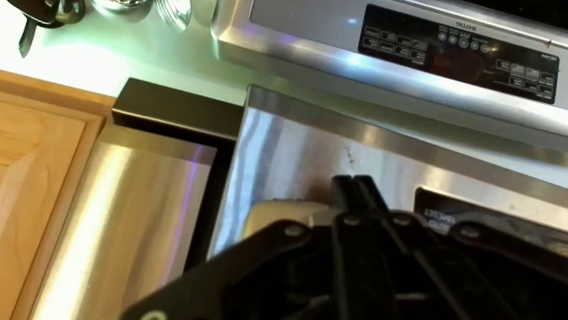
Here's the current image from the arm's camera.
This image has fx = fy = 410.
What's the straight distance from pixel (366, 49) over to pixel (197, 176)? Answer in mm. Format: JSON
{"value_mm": 448}

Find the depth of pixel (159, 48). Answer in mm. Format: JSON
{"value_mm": 751}

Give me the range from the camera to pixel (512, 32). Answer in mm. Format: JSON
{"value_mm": 674}

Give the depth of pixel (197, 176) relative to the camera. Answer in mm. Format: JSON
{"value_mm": 264}

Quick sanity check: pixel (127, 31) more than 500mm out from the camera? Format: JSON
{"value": true}

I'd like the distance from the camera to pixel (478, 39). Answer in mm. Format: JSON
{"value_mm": 664}

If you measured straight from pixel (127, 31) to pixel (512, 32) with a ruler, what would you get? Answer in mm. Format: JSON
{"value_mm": 653}

